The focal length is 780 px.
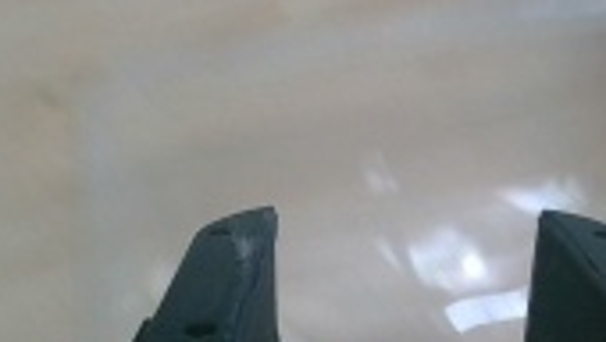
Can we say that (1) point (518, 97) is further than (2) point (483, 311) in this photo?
Yes

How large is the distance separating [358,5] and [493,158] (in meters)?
0.090

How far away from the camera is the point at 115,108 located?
0.279 m

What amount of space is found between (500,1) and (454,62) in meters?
0.040

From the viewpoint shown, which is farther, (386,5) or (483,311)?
(386,5)

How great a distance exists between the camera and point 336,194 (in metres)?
0.250

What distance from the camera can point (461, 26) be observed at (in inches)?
11.78

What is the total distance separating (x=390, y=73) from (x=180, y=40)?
0.080 m

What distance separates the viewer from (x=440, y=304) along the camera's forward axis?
0.223 meters

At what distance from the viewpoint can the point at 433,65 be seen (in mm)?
286

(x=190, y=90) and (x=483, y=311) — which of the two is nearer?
(x=483, y=311)

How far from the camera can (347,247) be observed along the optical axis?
236 mm

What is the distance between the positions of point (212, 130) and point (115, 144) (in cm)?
3.3

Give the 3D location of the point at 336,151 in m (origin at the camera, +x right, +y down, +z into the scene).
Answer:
(0.012, -0.006, 0.261)

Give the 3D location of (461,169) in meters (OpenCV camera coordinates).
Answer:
(0.052, 0.000, 0.254)

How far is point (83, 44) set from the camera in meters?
0.302

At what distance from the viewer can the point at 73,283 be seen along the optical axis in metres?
0.234
